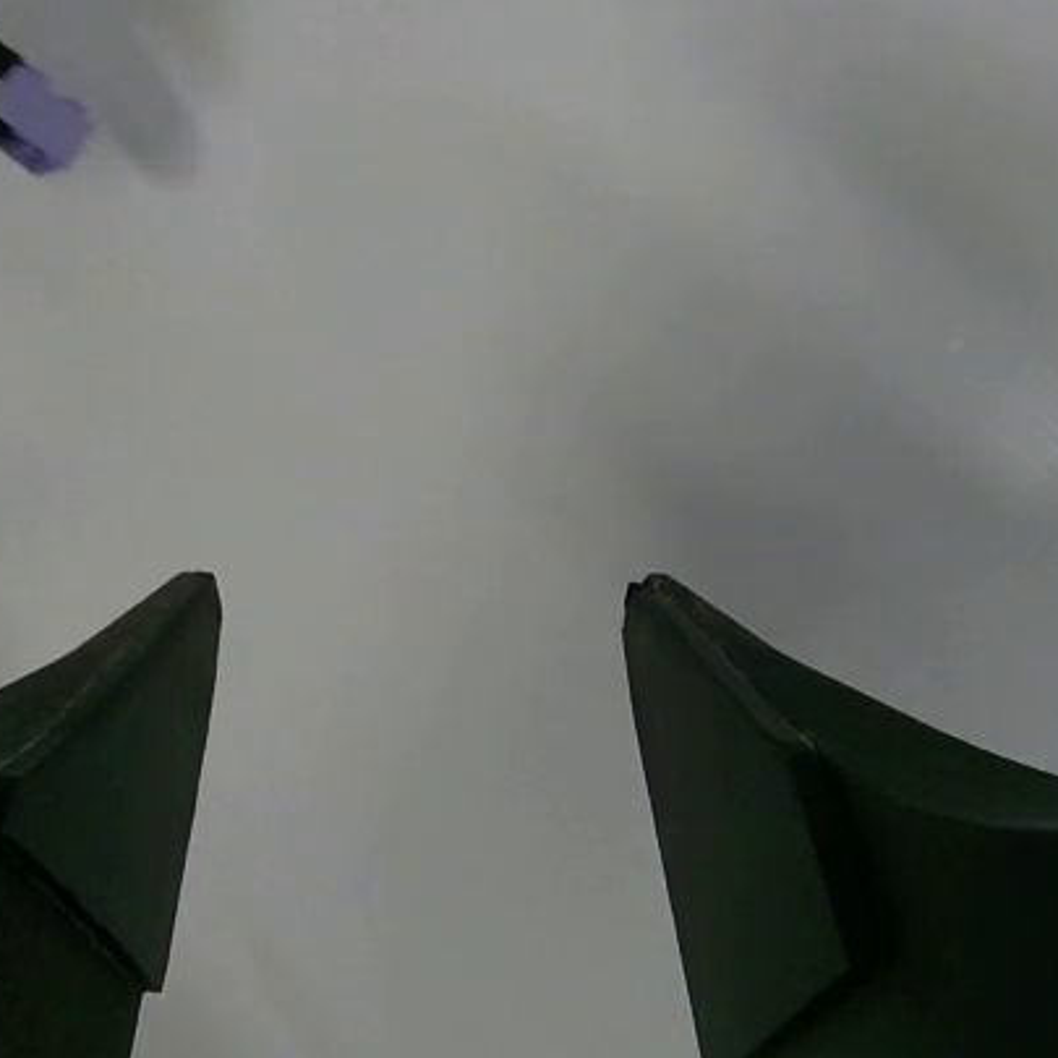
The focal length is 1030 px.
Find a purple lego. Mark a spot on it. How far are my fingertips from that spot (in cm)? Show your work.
Where the fingertips would meet: pixel (420, 598), depth ≈ 14.9 cm
Purple lego: pixel (50, 124), depth ≈ 36.2 cm
Ahead = object depth - fingertip depth = 36.2 - 14.9 = 21.3 cm
Right of the fingertips ≈ -13.5 cm
Down from the fingertips ≈ -13.7 cm
Distance = √(ahead² + right² + down²) = √(21.3² + (-13.5)² + (-13.7)²) = 28.7 cm
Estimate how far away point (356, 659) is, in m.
0.377
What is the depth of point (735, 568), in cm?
29.6
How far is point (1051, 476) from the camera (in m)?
0.251
